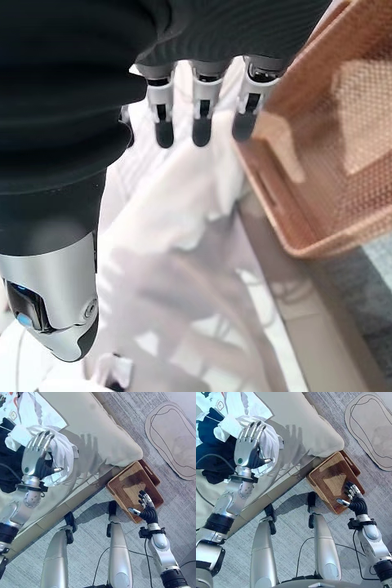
(1) Which is closer to the camera if you compare the spot at pixel x=1, y=193 and the spot at pixel x=324, y=57?
Solution: the spot at pixel x=1, y=193
(2) From the camera, how far is the spot at pixel x=229, y=276?
Solution: about 438 mm
(3) For this image, determine the depth of the spot at pixel x=178, y=370.
Solution: about 343 mm
(4) Find the depth of the spot at pixel x=380, y=322.
Solution: about 513 mm
(5) i need the depth for the spot at pixel x=359, y=56
Solution: about 462 mm
(6) How far would I have to move to get from the spot at pixel x=324, y=57 to the spot at pixel x=380, y=322 in a straight line?
Solution: about 482 mm
